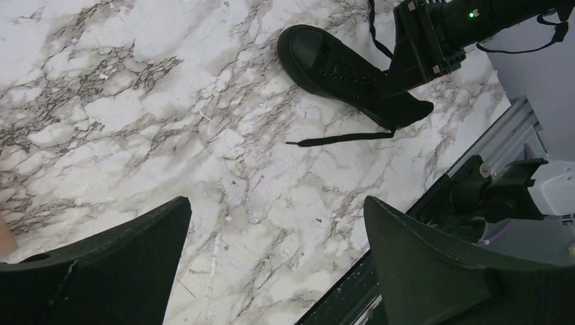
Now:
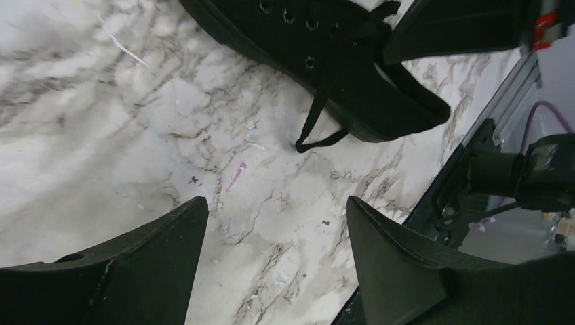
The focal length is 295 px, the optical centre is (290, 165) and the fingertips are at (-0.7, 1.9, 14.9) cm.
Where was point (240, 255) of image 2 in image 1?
[258, 231]
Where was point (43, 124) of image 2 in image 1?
[167, 150]
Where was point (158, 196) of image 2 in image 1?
[214, 189]
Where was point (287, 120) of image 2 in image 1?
[291, 151]
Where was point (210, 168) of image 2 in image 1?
[243, 177]
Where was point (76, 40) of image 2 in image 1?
[184, 113]
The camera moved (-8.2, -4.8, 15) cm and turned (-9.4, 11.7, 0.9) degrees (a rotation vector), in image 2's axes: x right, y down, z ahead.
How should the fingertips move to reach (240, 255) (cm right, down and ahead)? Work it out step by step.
Same point in image 1: (258, 231)
Lens distortion: small
Corrected for the turn = (258, 231) rotated by (9.4, -11.7, -0.9) degrees = (197, 184)
Shift in y = 184 − 255 = -71 px
Pixels from centre = 184 − 165 = 19 px
Depth = (focal length × move down − pixels from centre × move ahead) ÷ shift = (295 × (-4.8) − 19 × 15) ÷ (-71) = (-1416 − 285) ÷ (-71) = -1701 ÷ (-71) = 24.0 cm
Right of the camera = (x − centre x) × depth ÷ focal length = (240 − 290) × 24.0 ÷ 295 = -4.1 cm
Down from the camera = (y − centre y) × depth ÷ focal length = (255 − 165) × 24.0 ÷ 295 = 7.3 cm
From the fingertips = (right, down, depth) − fingertips = (-4.1, 7.3, 24.0) − (-0.7, 1.9, 14.9) = (-3.4, 5.4, 9.1) cm
If I closed now, would that point be between the fingertips? no
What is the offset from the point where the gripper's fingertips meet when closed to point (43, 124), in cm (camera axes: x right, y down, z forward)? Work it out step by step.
Same point in image 1: (167, 150)
Lens distortion: small
Corrected for the turn = (167, 150) rotated by (9.4, -11.7, -0.9) degrees = (84, 98)
Shift in x = 84 − 43 = 41 px
Pixels from centre = 84 − 290 = -206 px
Depth = (focal length × move right − pixels from centre × move ahead) ÷ shift = (295 × (-8.2) − (-206) × 15) ÷ 41 = (-2419 − (-3090)) ÷ 41 = 671 ÷ 41 = 16.4 cm
Right of the camera ≈ -14.0 cm
Down from the camera ≈ -2.3 cm
From the fingertips = (right, down, depth) − fingertips = (-14.0, -2.3, 16.4) − (-0.7, 1.9, 14.9) = (-13.3, -4.2, 1.5) cm
If I closed now, would that point be between the fingertips? no
